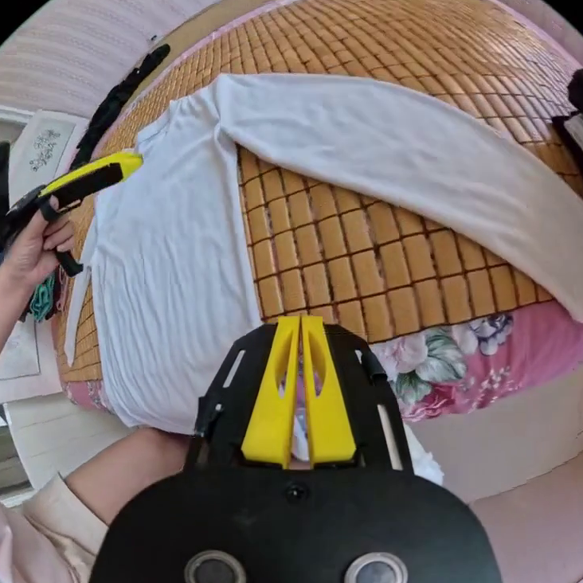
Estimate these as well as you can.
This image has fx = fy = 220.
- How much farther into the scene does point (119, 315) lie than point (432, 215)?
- 0.163 meters
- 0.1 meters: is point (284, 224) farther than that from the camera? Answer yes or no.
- yes
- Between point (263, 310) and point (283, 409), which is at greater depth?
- point (263, 310)
